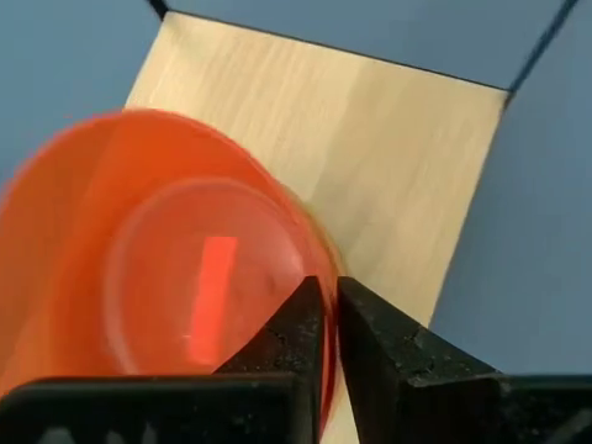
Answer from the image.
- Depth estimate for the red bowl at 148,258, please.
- 14.6 centimetres
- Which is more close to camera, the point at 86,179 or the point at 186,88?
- the point at 86,179
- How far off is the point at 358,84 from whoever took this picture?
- 21.8 centimetres
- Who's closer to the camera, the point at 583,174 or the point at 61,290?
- the point at 61,290
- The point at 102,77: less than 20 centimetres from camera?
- nope
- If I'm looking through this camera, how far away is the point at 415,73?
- 21.5 centimetres
